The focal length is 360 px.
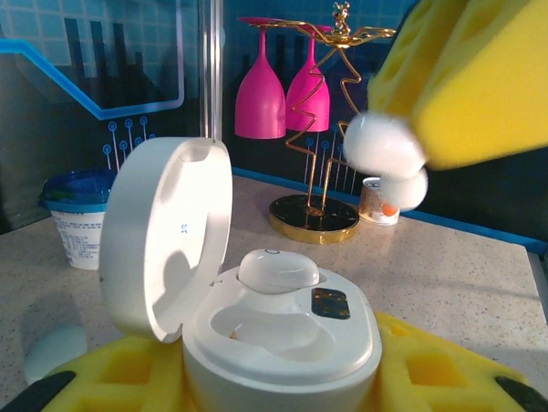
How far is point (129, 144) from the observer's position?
2.246 feet

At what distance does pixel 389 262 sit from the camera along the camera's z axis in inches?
20.21

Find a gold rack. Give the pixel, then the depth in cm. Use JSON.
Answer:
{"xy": [318, 212], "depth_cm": 60.5}

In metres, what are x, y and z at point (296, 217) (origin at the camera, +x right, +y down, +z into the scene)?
(0.037, 0.019, 0.582)

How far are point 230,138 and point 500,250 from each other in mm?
617

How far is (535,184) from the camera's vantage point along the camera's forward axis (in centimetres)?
60.0

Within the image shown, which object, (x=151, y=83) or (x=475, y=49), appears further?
(x=151, y=83)

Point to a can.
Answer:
(379, 200)

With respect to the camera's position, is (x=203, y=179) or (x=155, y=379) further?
(x=203, y=179)

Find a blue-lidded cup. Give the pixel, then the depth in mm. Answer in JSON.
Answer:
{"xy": [77, 216], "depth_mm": 407}

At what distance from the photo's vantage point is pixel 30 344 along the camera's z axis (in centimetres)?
33.8

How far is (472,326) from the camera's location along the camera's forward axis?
1.304 feet

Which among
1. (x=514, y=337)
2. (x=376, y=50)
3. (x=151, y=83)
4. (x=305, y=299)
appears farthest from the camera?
(x=151, y=83)

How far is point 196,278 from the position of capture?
9.2 centimetres

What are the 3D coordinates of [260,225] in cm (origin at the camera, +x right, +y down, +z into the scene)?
(-2.3, 3.2, 59.4)

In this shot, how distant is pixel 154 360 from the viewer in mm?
64

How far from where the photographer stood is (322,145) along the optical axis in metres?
0.764

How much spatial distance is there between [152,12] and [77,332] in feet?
1.922

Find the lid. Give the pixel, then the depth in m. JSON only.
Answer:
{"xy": [169, 239], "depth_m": 0.074}

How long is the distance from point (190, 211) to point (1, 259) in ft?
1.666

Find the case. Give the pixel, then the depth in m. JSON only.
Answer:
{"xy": [282, 353], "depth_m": 0.061}

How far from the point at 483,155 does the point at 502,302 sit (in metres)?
0.455
